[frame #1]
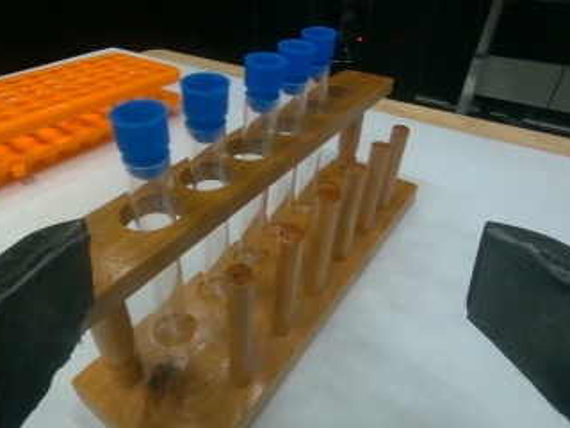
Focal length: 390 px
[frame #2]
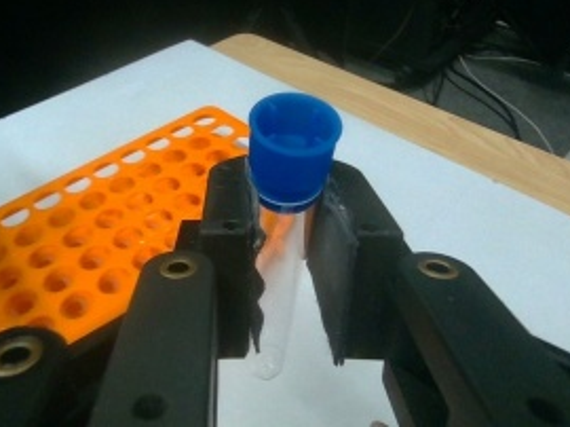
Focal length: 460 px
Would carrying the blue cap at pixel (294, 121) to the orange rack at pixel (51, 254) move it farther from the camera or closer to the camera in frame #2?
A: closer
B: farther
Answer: B
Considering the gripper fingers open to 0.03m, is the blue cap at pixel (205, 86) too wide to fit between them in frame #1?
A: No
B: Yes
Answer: A
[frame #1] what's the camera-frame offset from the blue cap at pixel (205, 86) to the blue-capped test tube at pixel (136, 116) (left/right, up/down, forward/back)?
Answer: left: 0.019m, then down: 0.014m, then back: 0.014m
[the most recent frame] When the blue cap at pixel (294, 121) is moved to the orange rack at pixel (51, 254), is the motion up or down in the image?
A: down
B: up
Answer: A
